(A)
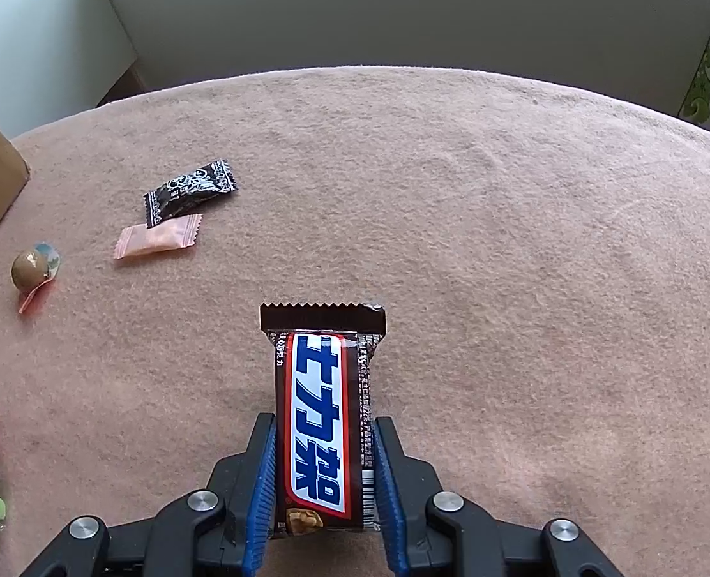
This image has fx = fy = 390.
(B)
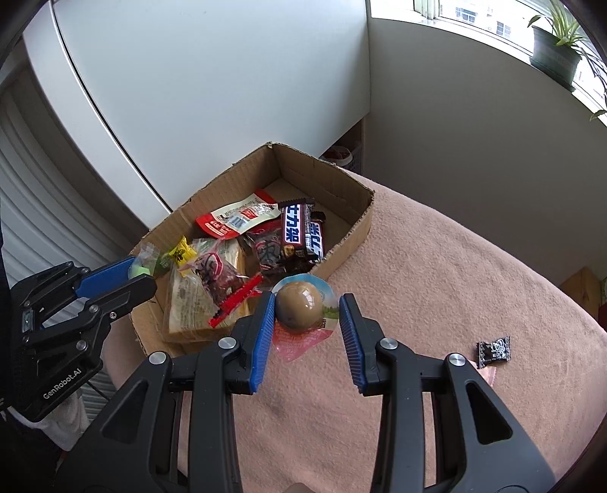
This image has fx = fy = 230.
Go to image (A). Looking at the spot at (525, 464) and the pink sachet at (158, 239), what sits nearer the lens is the spot at (525, 464).
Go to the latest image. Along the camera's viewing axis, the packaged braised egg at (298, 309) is 11.0 centimetres out.
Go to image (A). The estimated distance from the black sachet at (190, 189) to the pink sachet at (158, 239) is 3.0 centimetres.
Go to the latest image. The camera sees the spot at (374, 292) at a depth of 21.8 centimetres.
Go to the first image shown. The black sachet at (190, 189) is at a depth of 18.1 centimetres.
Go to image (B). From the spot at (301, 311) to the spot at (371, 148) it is 74.8 centimetres.
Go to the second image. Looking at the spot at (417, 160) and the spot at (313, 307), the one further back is the spot at (417, 160).
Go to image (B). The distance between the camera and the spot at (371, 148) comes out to 73.3 centimetres.
